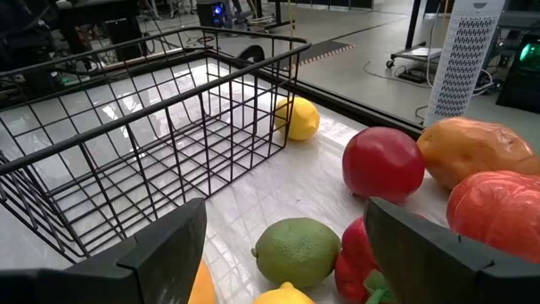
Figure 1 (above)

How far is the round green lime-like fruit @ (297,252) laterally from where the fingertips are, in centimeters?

Right: 1.7 cm.

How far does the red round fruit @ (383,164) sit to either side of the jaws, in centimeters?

Right: 10.0 cm.

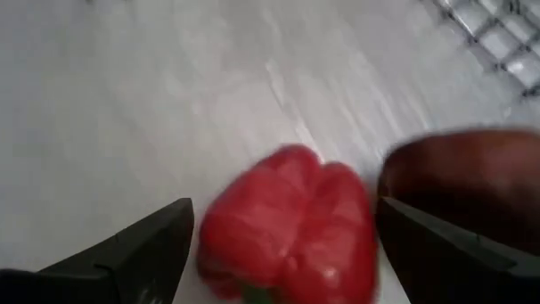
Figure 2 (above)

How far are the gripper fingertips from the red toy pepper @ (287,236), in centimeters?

1.1 cm.

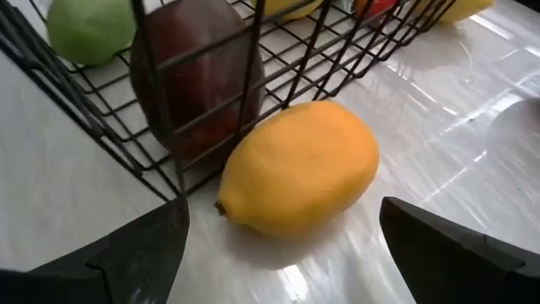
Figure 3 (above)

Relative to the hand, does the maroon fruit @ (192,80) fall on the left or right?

Left.

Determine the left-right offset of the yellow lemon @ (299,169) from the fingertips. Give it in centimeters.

Right: 0.6 cm.

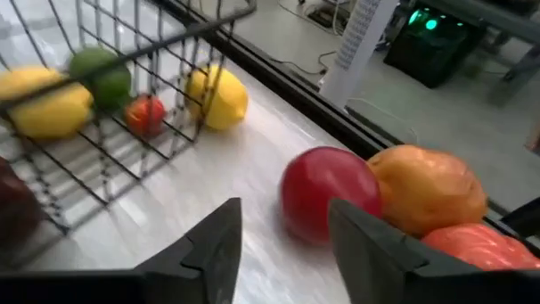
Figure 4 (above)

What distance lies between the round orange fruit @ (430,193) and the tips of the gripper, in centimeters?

14.5 cm.

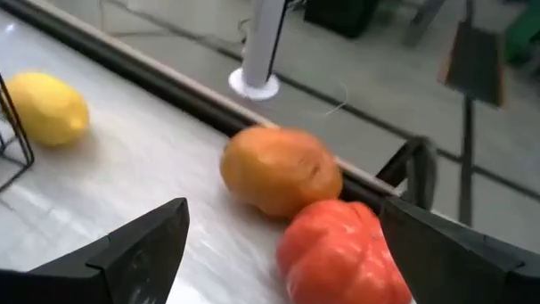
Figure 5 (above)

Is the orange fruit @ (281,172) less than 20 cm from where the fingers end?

Yes.

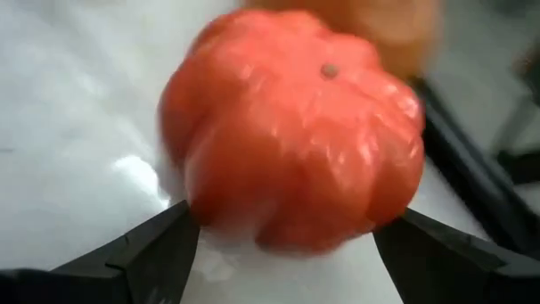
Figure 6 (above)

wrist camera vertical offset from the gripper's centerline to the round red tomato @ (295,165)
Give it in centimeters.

Up: 3.1 cm.

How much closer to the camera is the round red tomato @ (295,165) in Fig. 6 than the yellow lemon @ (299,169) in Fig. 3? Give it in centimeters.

4.5 cm.

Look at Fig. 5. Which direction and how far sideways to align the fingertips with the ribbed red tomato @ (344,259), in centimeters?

Right: 3.6 cm.

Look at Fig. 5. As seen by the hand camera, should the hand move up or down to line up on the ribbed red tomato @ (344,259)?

Down.

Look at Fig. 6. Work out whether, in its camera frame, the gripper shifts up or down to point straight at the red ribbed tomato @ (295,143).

Up.

